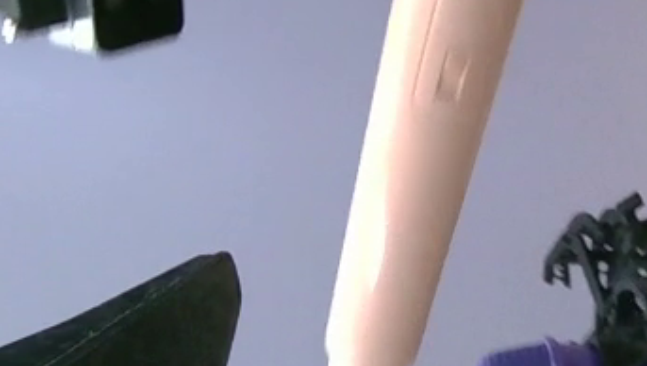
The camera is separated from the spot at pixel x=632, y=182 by 32.2 inches.
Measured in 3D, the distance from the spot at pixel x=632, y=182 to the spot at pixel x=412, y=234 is 25.8 inches.
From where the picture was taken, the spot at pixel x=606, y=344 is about 13.4 inches away.
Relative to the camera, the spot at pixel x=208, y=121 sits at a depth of 37.2 inches.
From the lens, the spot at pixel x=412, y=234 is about 9.3 inches away.
